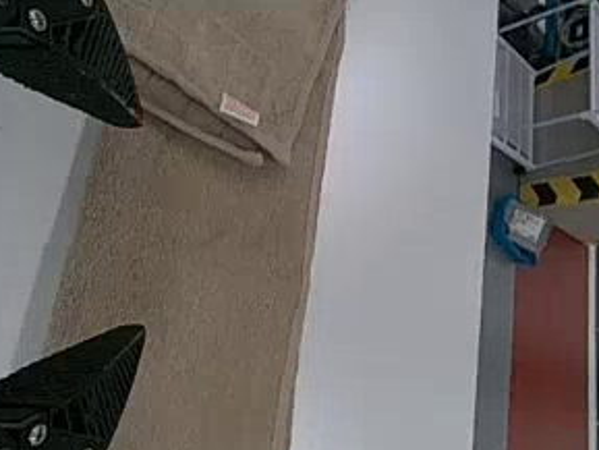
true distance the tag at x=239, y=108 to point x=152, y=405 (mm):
195
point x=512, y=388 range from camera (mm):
2004
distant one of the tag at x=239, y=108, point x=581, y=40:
point x=581, y=40
